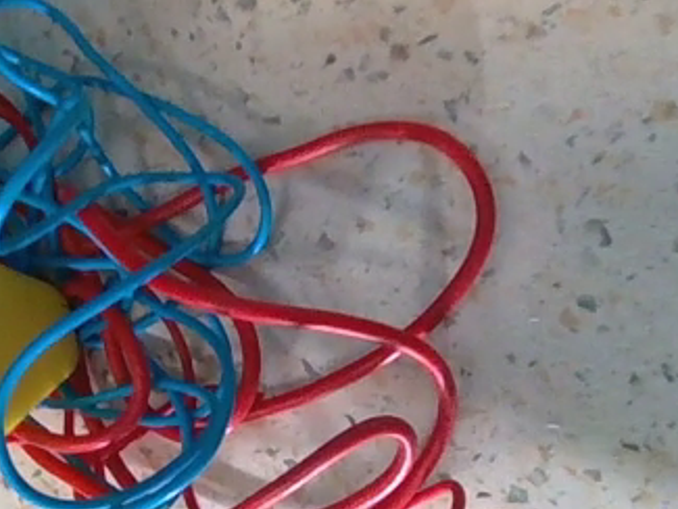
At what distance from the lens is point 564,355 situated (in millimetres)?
123

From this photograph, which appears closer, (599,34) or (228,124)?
(599,34)

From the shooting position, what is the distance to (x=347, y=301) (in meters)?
0.135

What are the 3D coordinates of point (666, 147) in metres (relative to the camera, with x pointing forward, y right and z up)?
(0.117, 0.047, 0.015)

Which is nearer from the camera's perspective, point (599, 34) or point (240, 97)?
point (599, 34)

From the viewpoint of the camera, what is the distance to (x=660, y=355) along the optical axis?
0.119 metres

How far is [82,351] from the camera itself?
5.93 inches

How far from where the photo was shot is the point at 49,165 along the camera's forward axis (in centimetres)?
13.8

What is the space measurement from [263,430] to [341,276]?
0.101 ft

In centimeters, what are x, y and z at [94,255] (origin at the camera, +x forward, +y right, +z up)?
(13.9, -4.2, 0.0)

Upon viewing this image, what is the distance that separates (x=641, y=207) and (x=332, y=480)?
0.216ft

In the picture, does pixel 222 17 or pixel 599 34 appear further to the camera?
pixel 222 17

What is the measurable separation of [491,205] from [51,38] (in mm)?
90

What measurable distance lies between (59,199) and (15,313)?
25 mm

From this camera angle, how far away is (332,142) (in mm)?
132

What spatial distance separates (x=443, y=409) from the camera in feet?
0.412

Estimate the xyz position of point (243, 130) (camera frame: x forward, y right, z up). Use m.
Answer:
(0.140, -0.017, 0.021)

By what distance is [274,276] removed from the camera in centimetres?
13.9

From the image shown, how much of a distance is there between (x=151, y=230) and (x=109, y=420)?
0.036 m

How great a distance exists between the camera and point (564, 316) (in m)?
0.123

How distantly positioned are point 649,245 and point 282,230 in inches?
2.28
